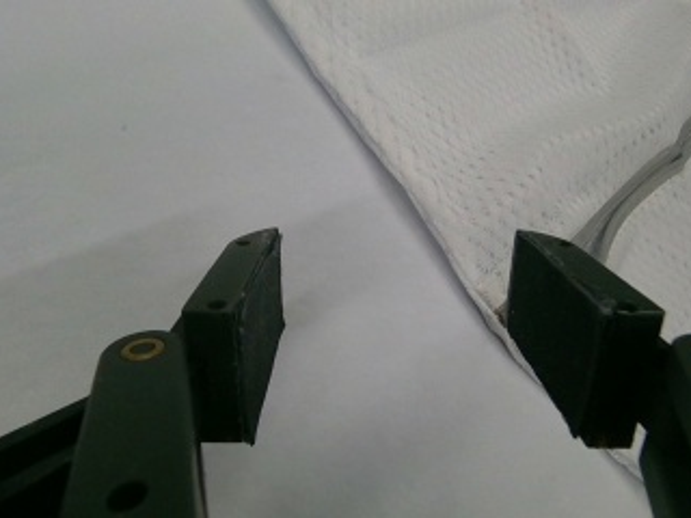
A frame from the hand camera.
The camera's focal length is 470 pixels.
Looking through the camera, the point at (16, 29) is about 5.5 inches away.
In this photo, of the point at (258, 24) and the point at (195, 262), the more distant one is the point at (258, 24).
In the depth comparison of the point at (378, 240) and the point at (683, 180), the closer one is the point at (378, 240).
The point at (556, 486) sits 5.9 inches from the camera.
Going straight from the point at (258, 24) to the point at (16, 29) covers 3.0 inches.
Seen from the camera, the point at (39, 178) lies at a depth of 5.0 inches.
